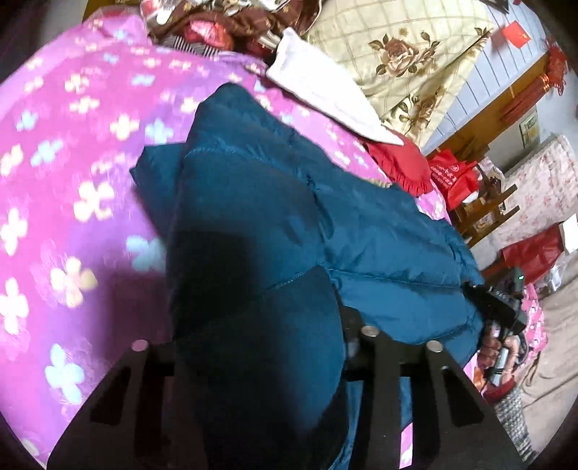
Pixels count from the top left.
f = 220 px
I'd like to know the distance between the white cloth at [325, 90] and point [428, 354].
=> ~566 mm.
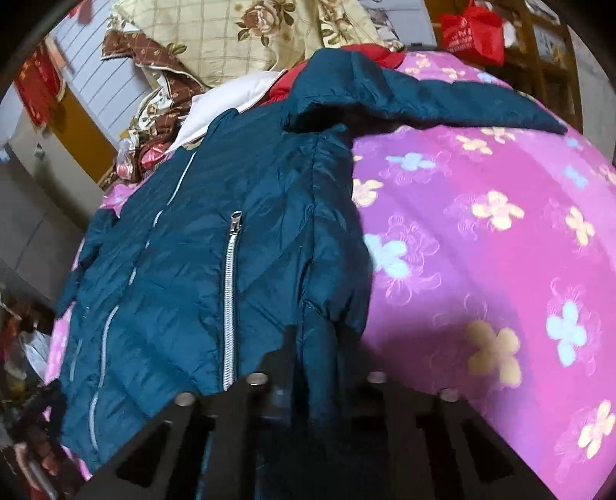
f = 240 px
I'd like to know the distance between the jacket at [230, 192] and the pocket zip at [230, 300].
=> ~134 mm.
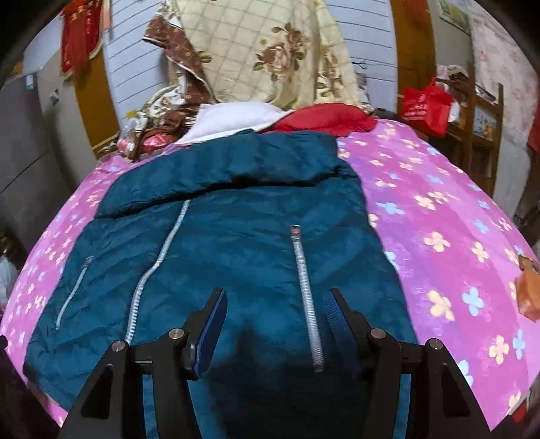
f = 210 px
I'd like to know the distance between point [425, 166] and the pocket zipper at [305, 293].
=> ~504 mm.
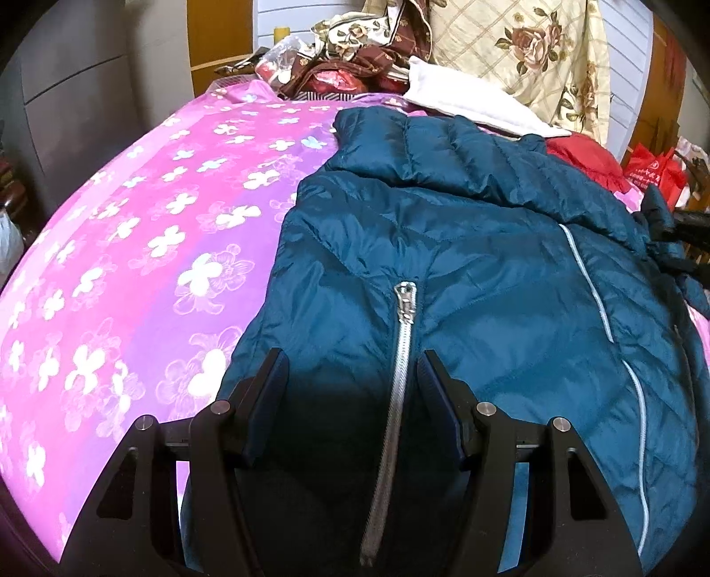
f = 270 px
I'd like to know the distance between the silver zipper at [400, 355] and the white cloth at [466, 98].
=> ~640 mm.
